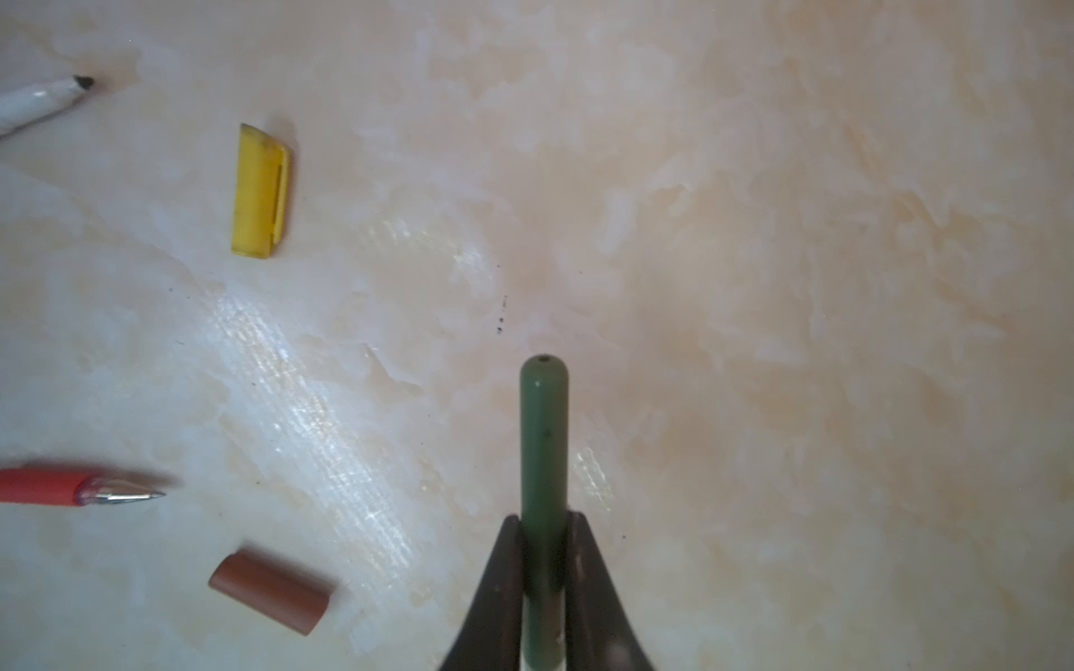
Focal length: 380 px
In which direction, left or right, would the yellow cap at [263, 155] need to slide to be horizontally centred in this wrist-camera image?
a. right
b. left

a.

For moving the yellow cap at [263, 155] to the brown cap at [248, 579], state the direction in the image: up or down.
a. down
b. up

a.

